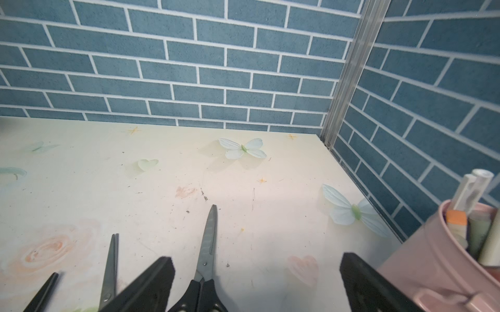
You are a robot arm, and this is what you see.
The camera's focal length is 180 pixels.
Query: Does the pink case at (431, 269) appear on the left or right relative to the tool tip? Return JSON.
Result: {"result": "right"}
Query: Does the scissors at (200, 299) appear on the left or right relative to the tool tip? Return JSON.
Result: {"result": "left"}
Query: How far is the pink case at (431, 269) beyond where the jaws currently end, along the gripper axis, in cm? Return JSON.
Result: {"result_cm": 2.0}
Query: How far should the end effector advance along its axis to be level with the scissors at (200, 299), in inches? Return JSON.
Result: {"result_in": 1.2}
